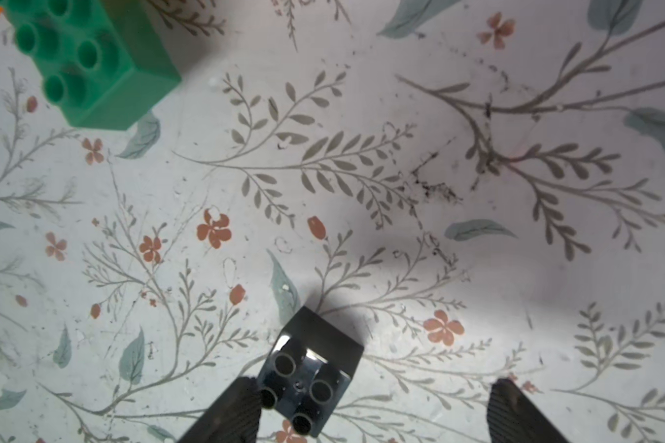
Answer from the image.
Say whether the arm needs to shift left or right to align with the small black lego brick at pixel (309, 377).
Left
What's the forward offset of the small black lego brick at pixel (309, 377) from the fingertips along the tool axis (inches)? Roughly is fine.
1 in
